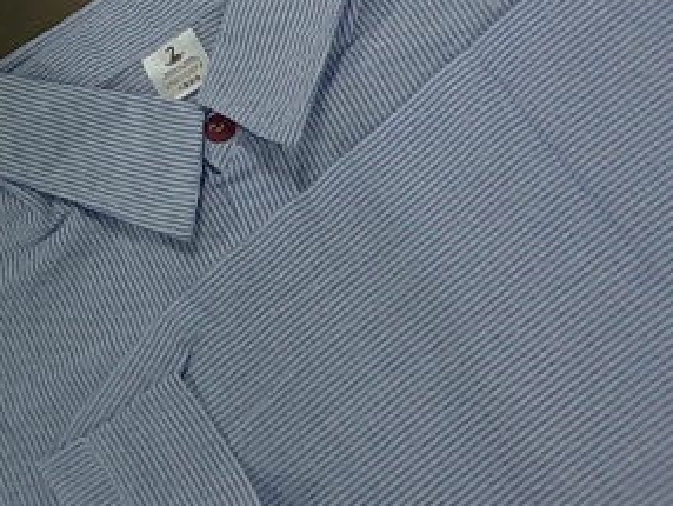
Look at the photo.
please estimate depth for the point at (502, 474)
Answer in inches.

Its depth is about 15.1 in.

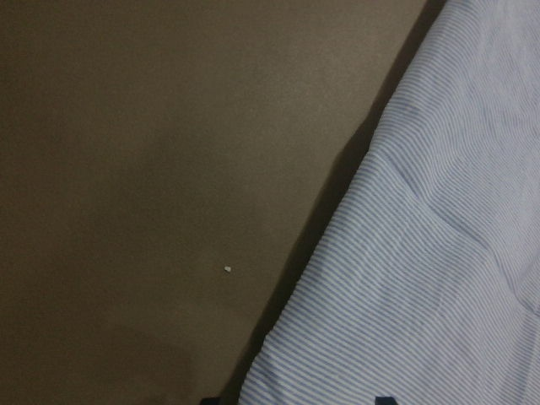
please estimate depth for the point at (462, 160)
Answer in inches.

Its depth is about 9.1 in.

